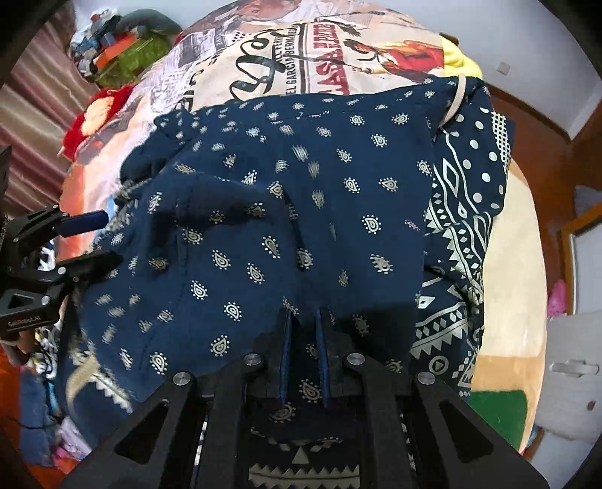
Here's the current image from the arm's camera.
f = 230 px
(1) How much distance separates the camera from the point at column 455, row 221?
Solution: 0.14 m.
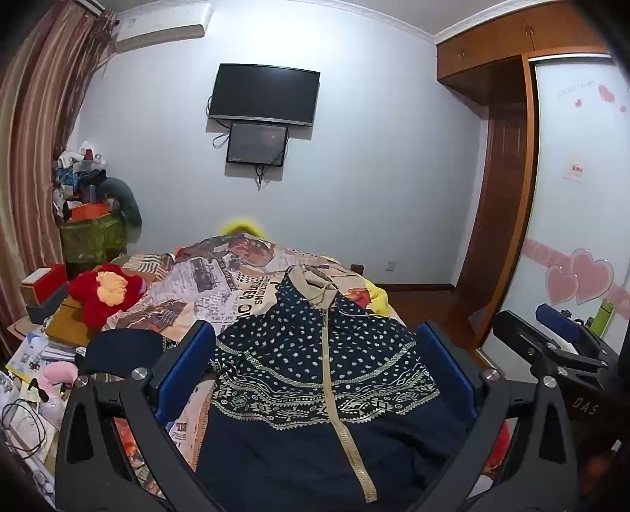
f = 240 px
(2) How much distance separates the camera from the point at column 286, row 285?
Solution: 0.73 m.
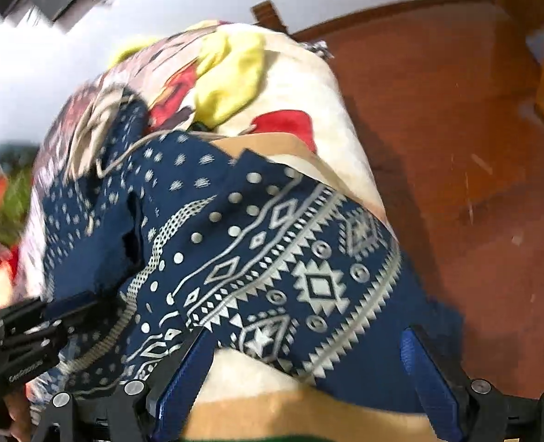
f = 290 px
(3) How much distance separates the camera from the point at column 272, row 40?
Solution: 0.47 m.
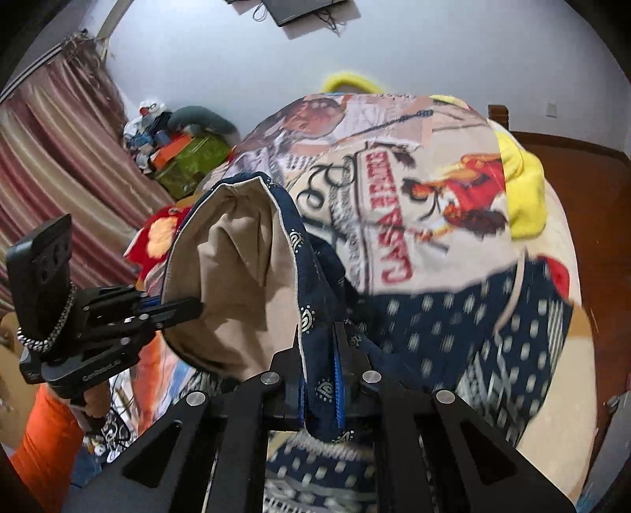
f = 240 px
(4) How much distance separates the camera from the point at column 348, row 102?
Solution: 0.56 m.
